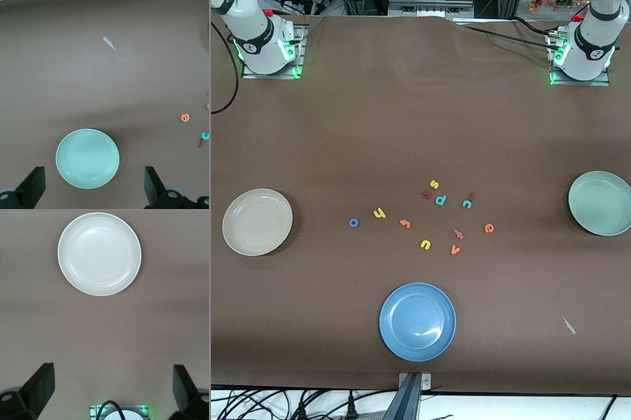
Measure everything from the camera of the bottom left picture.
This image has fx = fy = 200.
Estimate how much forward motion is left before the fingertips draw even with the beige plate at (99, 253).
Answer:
35.3 centimeters
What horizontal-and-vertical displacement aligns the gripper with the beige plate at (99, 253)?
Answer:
5.8 centimeters left; 12.2 centimeters up
